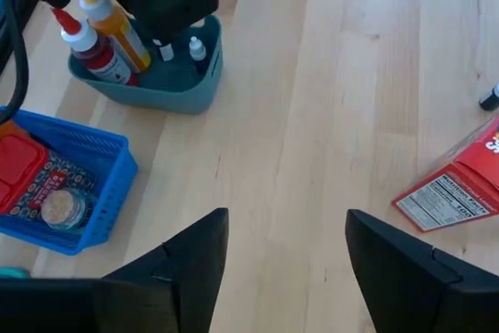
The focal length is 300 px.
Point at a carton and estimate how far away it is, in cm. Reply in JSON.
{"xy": [491, 169], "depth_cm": 18.1}
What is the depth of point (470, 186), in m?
0.189
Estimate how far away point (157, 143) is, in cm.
34.0
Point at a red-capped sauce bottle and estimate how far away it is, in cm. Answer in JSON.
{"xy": [92, 50], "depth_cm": 28.9}
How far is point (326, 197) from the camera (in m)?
0.307
